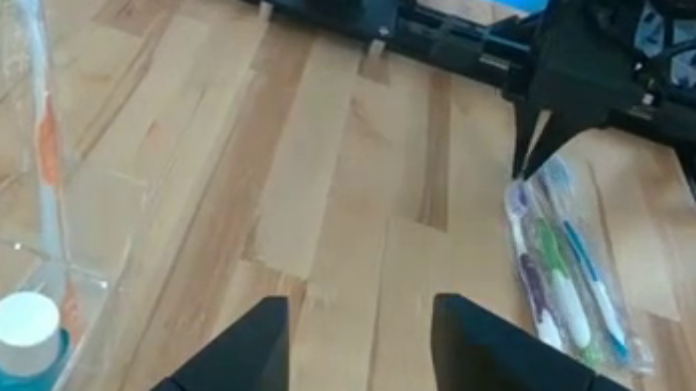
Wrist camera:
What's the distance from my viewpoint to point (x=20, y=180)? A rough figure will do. 37 centimetres
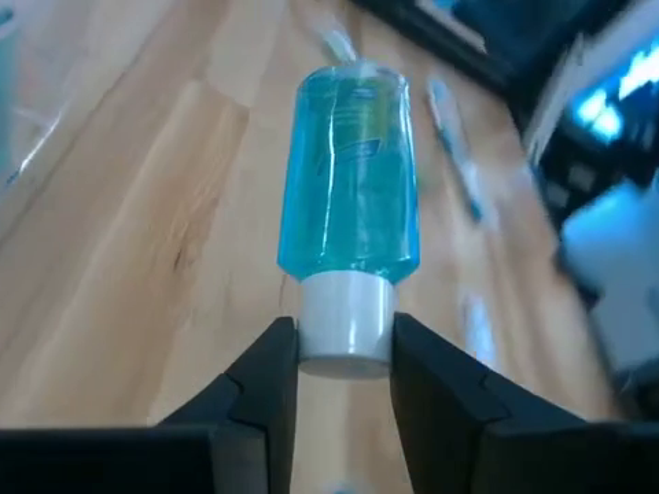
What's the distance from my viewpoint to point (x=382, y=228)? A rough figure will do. 11 centimetres
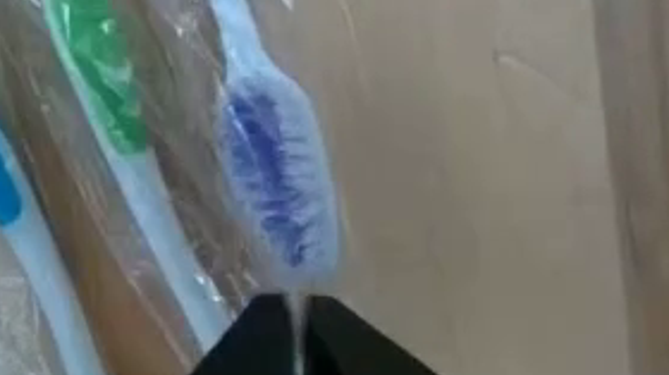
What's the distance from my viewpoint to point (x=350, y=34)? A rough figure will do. 12 centimetres
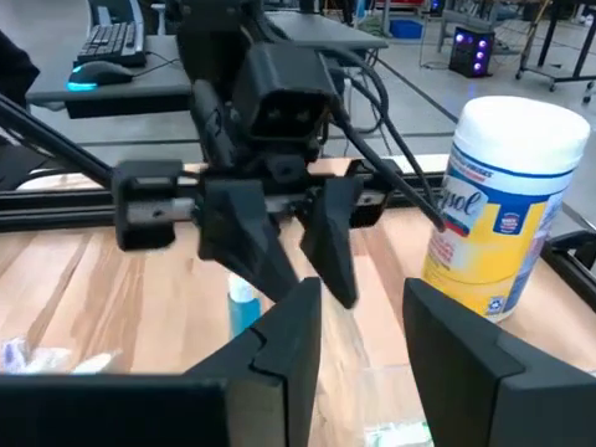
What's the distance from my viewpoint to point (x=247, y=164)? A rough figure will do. 24 centimetres
